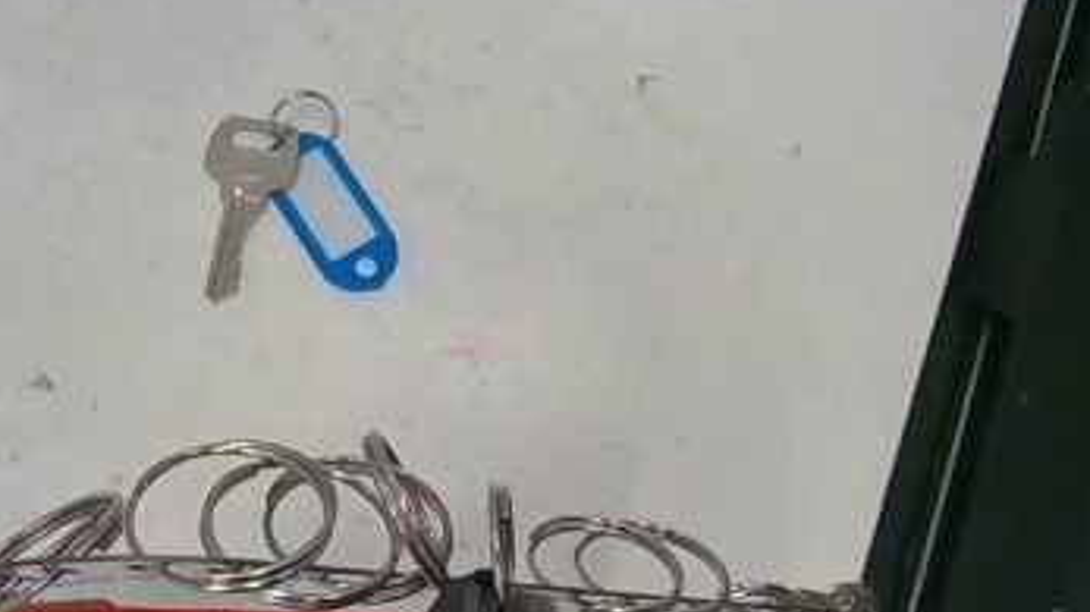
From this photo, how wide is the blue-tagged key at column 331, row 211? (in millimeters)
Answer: 22 mm
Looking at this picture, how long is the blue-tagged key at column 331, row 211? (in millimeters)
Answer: 41 mm
